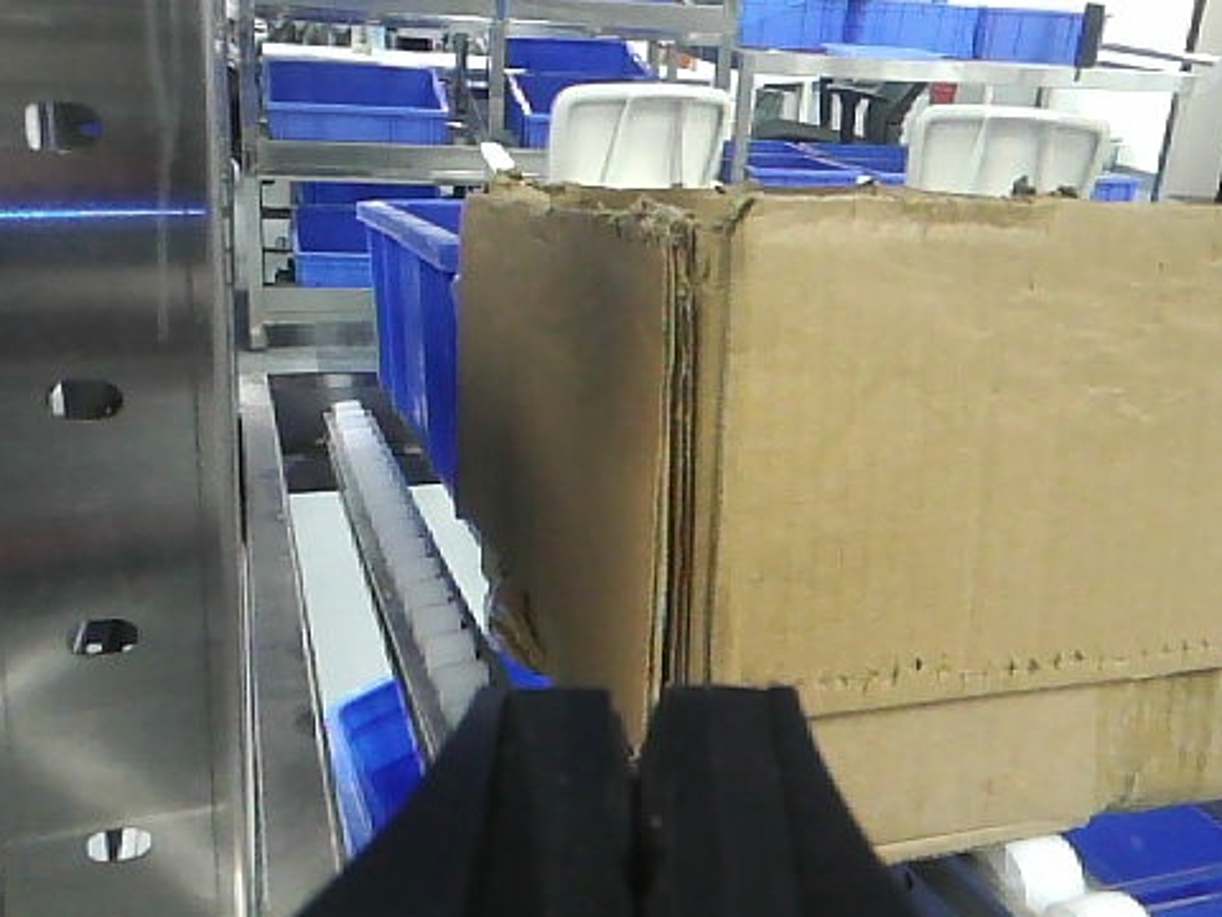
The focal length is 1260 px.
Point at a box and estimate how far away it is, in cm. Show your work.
Position in the image: (1024, 492)
Edges: (950, 845), (963, 198)
Size in the image = √((963 - 950)² + (845 - 198)²) = 647 px
True size ≈ 19.5 cm
Distance = focal length · true size / size in the image = 1260 · 19.5 / 647 = 38.0 cm
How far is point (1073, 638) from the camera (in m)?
0.376
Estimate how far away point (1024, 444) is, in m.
0.355
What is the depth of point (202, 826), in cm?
27.2
